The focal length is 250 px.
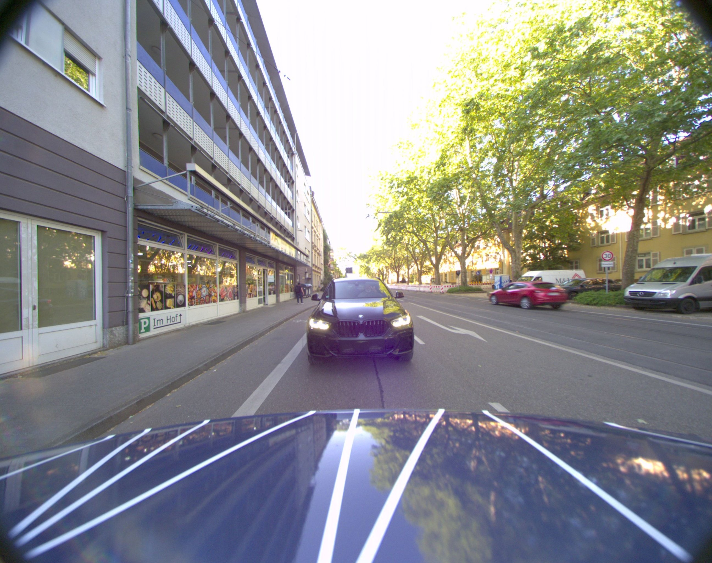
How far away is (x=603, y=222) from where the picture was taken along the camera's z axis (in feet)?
89.3

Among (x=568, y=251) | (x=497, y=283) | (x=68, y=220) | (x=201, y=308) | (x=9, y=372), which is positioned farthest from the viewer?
(x=568, y=251)

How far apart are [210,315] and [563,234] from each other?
34.5 meters

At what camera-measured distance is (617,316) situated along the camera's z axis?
10744 millimetres

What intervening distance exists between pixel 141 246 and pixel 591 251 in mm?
39194

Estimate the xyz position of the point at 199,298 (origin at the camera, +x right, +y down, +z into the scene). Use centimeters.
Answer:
(-548, 50, 868)

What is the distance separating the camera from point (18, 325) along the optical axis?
3.88 meters

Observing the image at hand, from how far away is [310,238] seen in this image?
35.5 metres

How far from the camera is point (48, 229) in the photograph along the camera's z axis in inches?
167

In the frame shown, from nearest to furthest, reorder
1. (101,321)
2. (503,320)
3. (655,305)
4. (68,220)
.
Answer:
(68,220) → (101,321) → (503,320) → (655,305)

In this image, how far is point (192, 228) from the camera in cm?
728

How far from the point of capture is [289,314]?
41.8 feet

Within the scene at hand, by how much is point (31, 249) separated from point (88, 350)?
80.9 inches

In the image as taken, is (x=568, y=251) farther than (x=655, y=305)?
Yes

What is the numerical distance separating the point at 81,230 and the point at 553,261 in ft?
123

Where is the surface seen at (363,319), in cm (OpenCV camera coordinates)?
(9, 59, 421)

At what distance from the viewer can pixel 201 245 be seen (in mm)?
9251

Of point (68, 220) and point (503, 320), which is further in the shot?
point (503, 320)

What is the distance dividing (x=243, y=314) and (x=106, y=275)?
701cm

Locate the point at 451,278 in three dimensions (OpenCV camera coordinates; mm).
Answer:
(24849, -1585, 66311)

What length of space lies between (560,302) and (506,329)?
511 cm

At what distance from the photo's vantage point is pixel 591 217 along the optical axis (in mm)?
28319

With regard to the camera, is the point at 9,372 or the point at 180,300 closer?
the point at 9,372
